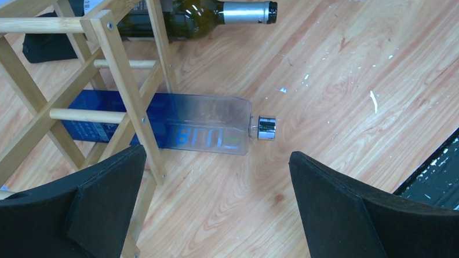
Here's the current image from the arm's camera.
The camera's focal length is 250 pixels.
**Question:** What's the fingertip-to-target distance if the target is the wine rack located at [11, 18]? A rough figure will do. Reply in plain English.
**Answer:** It measures 215 mm.

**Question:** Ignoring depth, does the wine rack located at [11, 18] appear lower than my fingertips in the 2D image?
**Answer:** No.

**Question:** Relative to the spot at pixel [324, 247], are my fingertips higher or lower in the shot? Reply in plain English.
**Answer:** In the shot, the fingertips appear higher than the spot at pixel [324, 247].

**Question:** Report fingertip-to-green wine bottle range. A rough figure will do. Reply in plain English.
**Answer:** Estimated at 239 mm.

